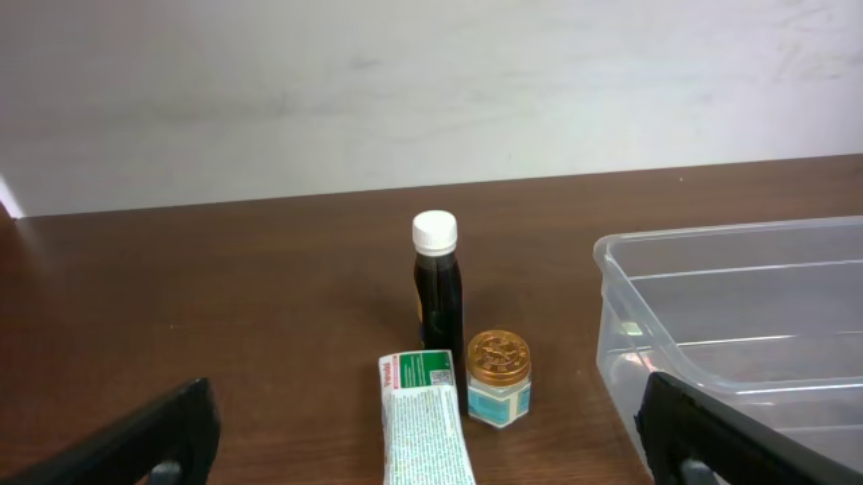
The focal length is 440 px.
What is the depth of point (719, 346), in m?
0.326
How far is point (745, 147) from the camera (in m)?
0.629
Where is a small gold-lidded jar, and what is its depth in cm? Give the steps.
Position in the image: (499, 352)
Edges: (498, 330), (498, 427)
Apparent size = 427 - 330 = 97 px
Actual size ≈ 6.0 cm
Depth = focal length · actual size / apparent size = 440 · 6.0 / 97 = 27.2 cm
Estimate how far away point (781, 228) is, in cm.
28.3
